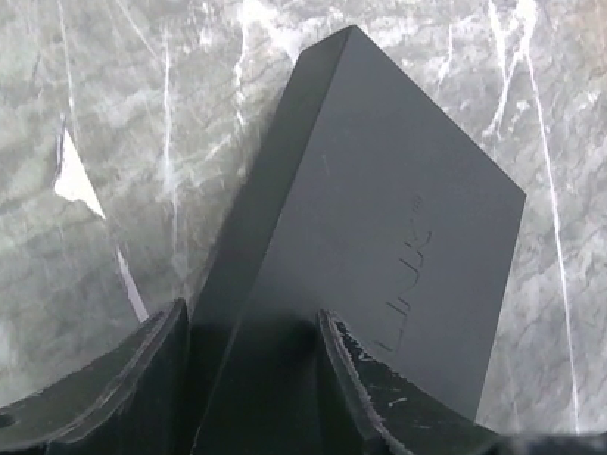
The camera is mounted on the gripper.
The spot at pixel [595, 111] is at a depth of 303 mm.
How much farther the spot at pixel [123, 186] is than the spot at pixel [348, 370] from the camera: 65 mm.
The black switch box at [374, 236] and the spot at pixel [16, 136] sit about 103 mm from each other.
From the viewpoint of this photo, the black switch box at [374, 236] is 168 mm away.
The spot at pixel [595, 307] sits 276 mm from the camera.
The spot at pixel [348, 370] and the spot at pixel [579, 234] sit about 217 mm from each other.
